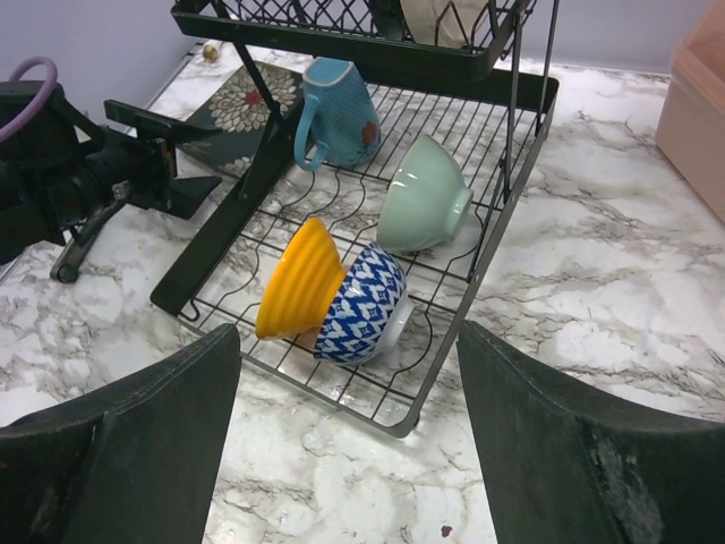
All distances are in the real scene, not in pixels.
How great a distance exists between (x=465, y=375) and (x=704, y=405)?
1.111 ft

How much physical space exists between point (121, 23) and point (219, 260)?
0.503 m

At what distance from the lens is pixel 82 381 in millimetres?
501

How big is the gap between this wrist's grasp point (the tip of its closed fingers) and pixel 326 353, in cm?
21.7

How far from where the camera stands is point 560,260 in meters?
0.448

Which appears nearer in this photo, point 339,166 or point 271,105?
point 271,105

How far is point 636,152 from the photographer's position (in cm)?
49.1

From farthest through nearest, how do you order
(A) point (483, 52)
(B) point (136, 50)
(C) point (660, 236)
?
(B) point (136, 50) > (C) point (660, 236) > (A) point (483, 52)

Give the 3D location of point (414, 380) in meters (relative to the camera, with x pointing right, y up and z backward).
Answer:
(0.045, -0.098, -0.414)

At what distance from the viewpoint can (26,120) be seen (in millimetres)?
353

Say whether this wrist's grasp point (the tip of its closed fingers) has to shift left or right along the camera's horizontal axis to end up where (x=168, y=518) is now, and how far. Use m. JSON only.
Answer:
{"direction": "left", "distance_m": 0.036}

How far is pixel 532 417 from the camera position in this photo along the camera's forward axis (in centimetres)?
8.3

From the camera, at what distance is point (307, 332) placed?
1.485 ft

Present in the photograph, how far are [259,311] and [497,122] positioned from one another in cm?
38.1

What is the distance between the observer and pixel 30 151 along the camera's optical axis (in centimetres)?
36.8

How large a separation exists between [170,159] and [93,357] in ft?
0.818

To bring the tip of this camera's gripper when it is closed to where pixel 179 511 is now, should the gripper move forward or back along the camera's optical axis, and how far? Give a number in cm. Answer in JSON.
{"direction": "back", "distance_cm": 4.9}

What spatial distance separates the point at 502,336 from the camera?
0.424 m

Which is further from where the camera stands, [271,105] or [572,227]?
[271,105]

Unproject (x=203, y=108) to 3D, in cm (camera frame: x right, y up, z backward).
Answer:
(-24.3, 24.9, -66.3)

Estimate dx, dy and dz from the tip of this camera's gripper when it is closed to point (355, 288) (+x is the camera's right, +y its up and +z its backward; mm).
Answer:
(-2, 9, -195)

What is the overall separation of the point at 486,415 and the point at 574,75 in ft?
1.939

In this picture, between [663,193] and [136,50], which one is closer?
[663,193]

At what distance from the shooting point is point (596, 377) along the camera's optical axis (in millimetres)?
387

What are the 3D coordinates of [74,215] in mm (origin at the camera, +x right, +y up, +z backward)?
(-270, 54, -409)

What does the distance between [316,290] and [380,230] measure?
81 mm

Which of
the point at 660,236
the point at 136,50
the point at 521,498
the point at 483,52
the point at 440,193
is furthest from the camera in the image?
the point at 136,50
